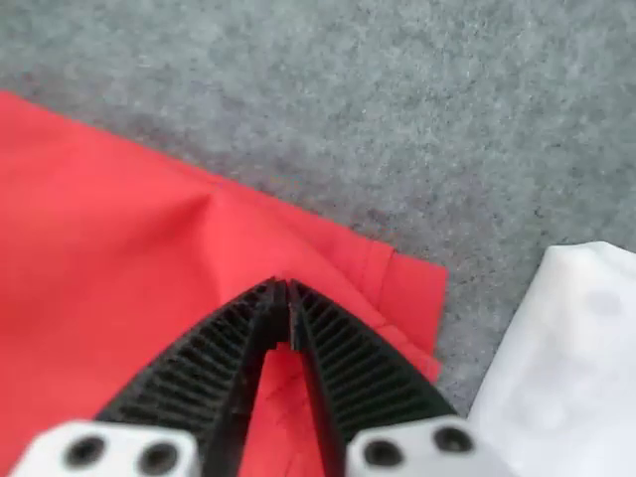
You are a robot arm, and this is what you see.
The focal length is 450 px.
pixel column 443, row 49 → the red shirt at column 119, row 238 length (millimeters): 124
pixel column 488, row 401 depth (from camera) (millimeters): 172
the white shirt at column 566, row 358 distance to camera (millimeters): 155
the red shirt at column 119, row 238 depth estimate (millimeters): 145
